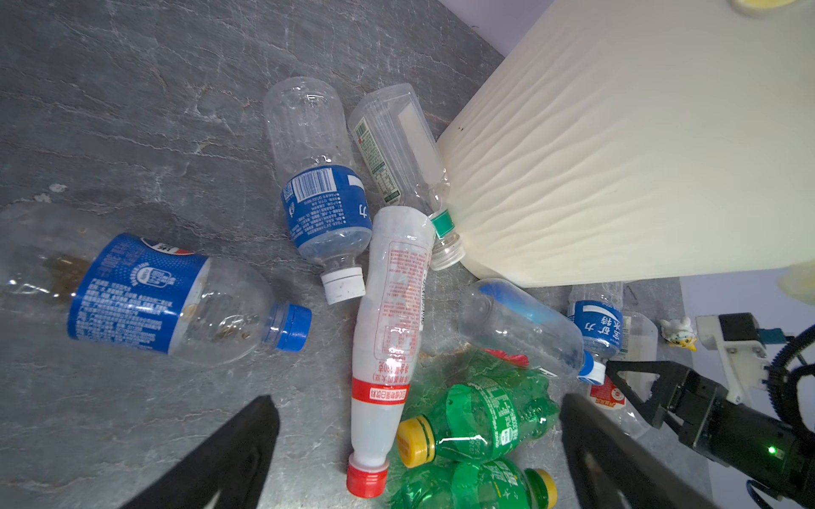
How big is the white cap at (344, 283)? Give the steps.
Actual span ≈ 2.9 cm
Edge pixels: (324, 289), (363, 279)
Span in the image = √((363 − 324)² + (289 − 279)²) = 40 px
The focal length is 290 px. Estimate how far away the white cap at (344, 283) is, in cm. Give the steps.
Distance = focal length × actual span ÷ span in the image = 290 × 2.9 ÷ 40 = 21.0 cm
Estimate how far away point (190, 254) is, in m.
0.172
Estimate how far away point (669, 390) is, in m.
0.289
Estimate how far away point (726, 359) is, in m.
0.299
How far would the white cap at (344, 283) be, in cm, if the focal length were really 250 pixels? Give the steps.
Distance = focal length × actual span ÷ span in the image = 250 × 2.9 ÷ 40 = 18.1 cm
